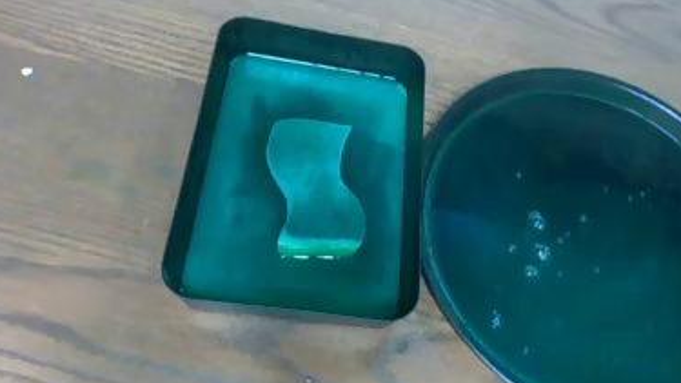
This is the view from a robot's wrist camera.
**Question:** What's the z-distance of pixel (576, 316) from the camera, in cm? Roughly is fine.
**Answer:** 48cm

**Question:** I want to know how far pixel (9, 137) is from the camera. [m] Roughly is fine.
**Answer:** 0.50m

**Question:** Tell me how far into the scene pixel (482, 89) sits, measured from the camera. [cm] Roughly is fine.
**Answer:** 57cm

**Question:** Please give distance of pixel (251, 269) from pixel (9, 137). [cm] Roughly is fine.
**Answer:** 22cm

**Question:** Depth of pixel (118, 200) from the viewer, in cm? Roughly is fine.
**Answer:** 49cm

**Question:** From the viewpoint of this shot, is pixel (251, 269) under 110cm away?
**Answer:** Yes

